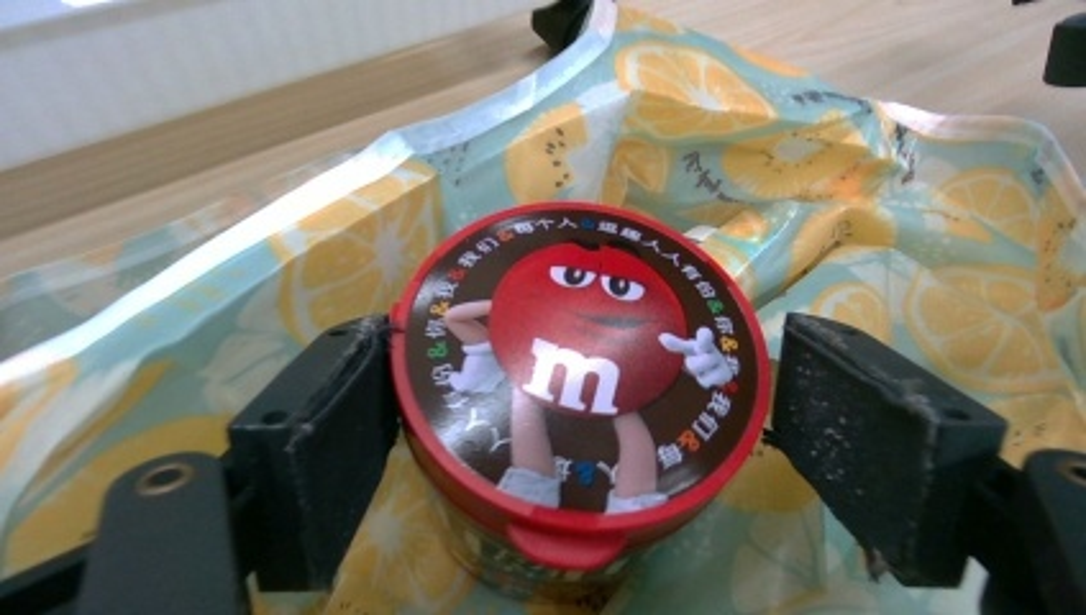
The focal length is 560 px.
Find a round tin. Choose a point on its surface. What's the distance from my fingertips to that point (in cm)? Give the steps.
Where the fingertips would meet: at (590, 344), depth ≈ 11.4 cm
Round tin: at (582, 365), depth ≈ 7.6 cm
Forward = object depth − fingertip depth = 7.6 − 11.4 = -3.8 cm
Right of the fingertips ≈ -0.4 cm
Down from the fingertips ≈ 0.0 cm
Total distance = √(forward² + right² + down²) = √((-3.8)² + (-0.4)² + 0.0²) = 3.8 cm
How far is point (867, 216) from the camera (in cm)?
15.9
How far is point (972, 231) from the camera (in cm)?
15.7
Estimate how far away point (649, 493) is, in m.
0.069
